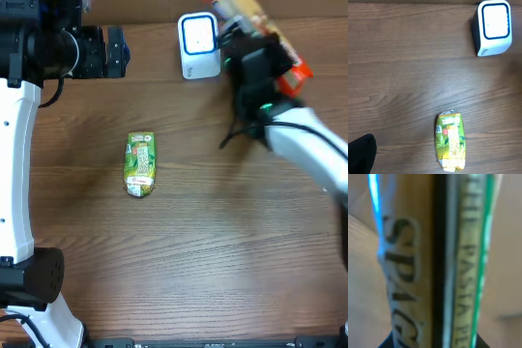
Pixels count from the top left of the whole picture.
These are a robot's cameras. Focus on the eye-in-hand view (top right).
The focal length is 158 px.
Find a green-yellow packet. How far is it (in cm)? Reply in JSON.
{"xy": [451, 141], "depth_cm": 37.1}
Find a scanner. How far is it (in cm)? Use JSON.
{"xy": [494, 26], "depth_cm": 39.0}
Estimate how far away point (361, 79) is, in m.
0.391
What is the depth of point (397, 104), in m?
0.397
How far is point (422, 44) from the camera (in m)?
0.430
